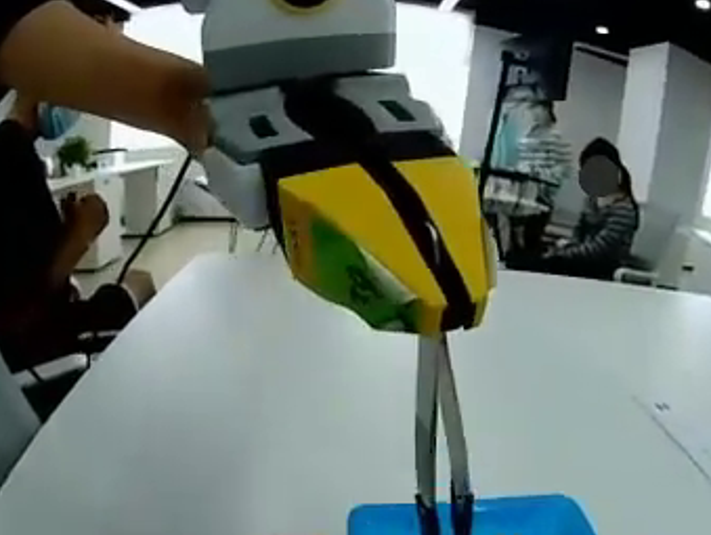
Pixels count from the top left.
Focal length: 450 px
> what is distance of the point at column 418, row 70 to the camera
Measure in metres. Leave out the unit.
4.18
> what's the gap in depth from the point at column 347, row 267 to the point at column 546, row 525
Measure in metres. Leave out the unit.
0.10
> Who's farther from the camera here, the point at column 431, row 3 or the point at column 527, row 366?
point at column 431, row 3
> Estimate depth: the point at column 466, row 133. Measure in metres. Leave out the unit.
4.33
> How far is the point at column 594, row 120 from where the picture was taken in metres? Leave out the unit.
4.12
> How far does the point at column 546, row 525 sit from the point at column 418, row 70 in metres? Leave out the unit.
4.56
